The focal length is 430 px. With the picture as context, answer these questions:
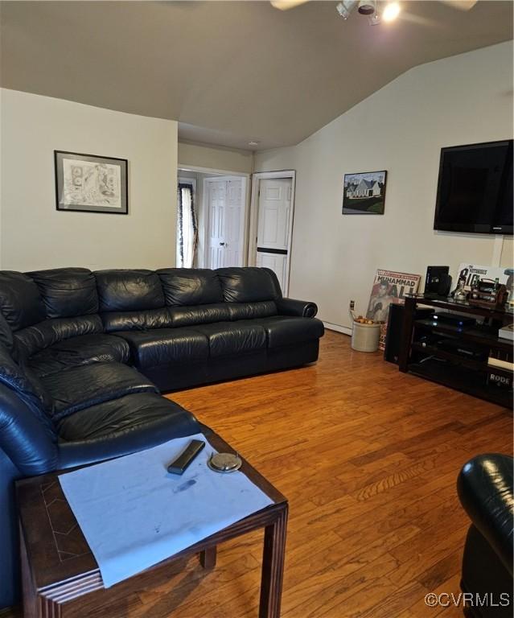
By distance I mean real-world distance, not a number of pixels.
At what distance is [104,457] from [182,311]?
2350mm

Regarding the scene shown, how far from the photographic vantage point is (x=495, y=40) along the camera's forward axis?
12.2ft

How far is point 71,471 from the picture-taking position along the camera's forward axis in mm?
1393

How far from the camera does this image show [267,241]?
22.2ft

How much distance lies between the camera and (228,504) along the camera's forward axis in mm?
1232

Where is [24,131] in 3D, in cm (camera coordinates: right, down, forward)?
(-223, -170, 412)

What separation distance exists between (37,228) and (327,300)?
139 inches

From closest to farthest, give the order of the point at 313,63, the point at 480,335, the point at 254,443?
1. the point at 254,443
2. the point at 480,335
3. the point at 313,63

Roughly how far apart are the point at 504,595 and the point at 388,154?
4413 millimetres

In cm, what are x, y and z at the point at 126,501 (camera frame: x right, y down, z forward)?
(-37, 55, 122)

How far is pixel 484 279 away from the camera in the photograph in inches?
153

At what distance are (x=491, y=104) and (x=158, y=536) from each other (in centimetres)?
436

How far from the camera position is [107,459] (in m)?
1.51

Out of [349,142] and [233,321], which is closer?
[233,321]

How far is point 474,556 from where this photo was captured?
1515mm

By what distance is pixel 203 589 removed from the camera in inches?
62.9

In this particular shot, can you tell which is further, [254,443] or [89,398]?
[254,443]

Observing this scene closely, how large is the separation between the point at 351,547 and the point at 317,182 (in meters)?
4.77

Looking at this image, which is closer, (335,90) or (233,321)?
(233,321)

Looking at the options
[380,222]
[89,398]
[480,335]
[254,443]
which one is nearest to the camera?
[89,398]

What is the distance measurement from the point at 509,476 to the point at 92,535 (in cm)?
120

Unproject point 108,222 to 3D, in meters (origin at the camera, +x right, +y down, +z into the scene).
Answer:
(-1.65, -0.96, 4.76)

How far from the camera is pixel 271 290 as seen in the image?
447 cm
